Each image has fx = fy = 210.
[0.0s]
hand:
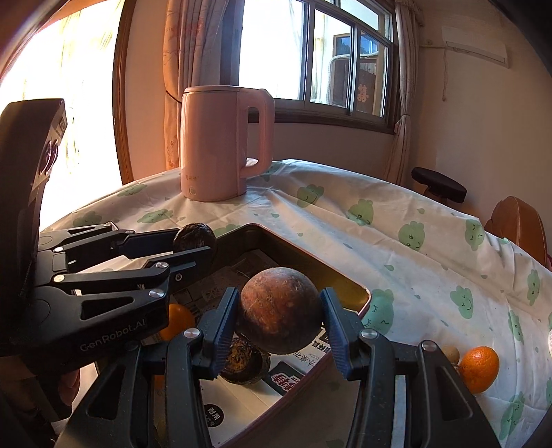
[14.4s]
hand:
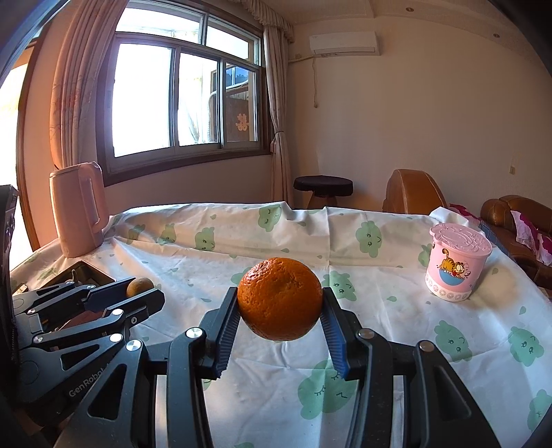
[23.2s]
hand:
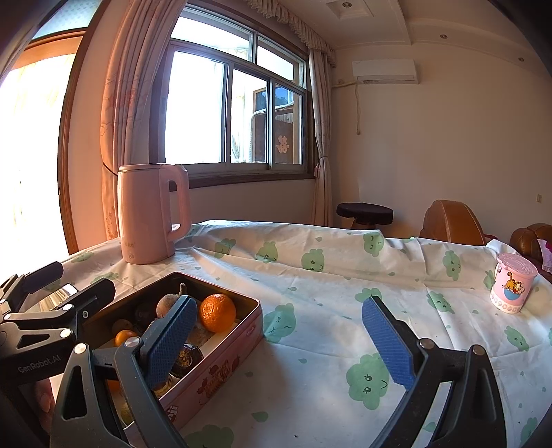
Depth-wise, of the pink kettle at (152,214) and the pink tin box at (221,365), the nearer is the pink tin box.
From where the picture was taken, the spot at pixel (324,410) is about 131 mm away.
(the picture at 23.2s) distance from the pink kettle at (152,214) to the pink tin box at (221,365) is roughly 354 mm
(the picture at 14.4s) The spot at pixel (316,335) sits 191 mm from the camera.
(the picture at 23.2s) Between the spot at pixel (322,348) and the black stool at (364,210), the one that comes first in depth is the spot at pixel (322,348).
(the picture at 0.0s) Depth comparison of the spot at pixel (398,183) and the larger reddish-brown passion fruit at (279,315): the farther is the spot at pixel (398,183).
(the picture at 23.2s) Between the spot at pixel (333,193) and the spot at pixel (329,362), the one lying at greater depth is the spot at pixel (333,193).
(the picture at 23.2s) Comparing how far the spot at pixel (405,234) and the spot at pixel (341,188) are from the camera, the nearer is the spot at pixel (405,234).
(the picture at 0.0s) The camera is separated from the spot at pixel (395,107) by 1616 mm.
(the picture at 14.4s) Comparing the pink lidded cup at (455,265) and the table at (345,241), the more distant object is the table.
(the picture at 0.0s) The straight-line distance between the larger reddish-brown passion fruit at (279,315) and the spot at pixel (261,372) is 59 mm.
